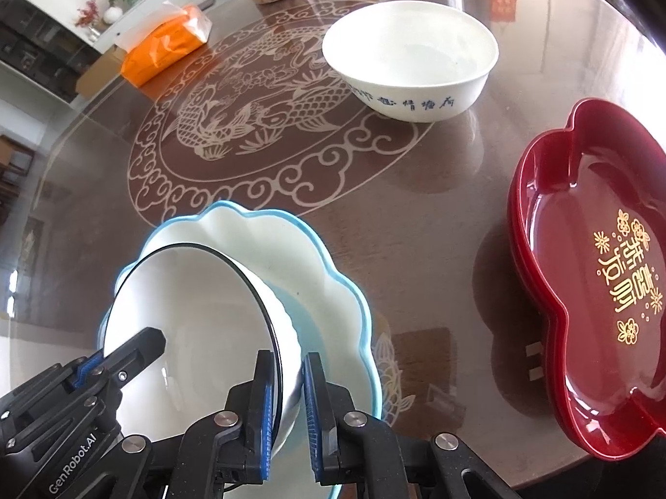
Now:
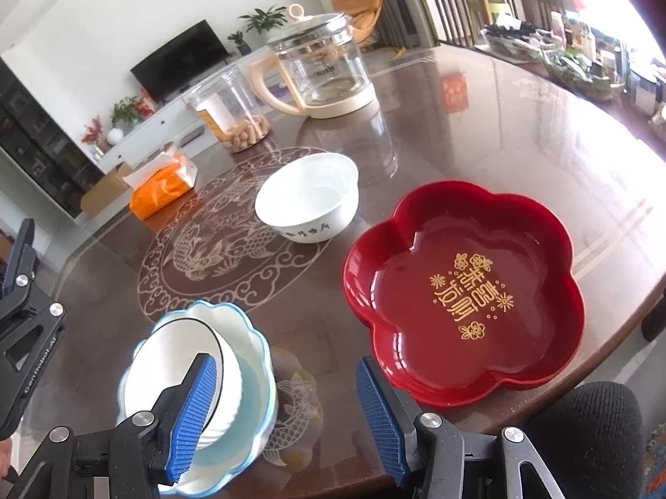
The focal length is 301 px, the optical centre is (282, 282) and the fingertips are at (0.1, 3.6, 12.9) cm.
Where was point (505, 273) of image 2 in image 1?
[654, 260]
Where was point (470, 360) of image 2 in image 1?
[621, 375]
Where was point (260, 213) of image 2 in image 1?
[333, 62]
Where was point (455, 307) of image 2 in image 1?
[618, 290]
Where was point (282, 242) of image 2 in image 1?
[355, 112]
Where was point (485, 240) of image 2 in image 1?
[641, 205]
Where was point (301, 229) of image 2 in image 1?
[410, 97]
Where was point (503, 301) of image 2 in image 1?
[655, 299]
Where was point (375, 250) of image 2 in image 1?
[545, 165]
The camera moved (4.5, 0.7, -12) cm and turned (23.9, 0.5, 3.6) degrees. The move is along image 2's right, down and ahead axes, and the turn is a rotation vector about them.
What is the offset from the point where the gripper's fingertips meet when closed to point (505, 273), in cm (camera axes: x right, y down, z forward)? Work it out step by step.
In image 1: (654, 260)
Lens distortion: too large to triangulate
Depth by eye ≈ 18.4 cm
Right of the camera ≈ 17.1 cm
Down from the camera ≈ -0.7 cm
Offset = (right, down, depth) - fingertips = (17.1, -0.7, 18.4) - (0.1, 3.6, 12.9) = (17.0, -4.3, 5.5) cm
Is that point where the fingertips would close? no
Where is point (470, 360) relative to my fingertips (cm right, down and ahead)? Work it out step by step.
In image 1: (621, 375)
Lens distortion: too large to triangulate
Depth by eye ≈ 16.9 cm
Right of the camera ≈ 12.7 cm
Down from the camera ≈ 5.2 cm
Offset = (right, down, depth) - fingertips = (12.7, 5.2, 16.9) - (0.1, 3.6, 12.9) = (12.6, 1.6, 4.0) cm
Is that point where the fingertips would close? no
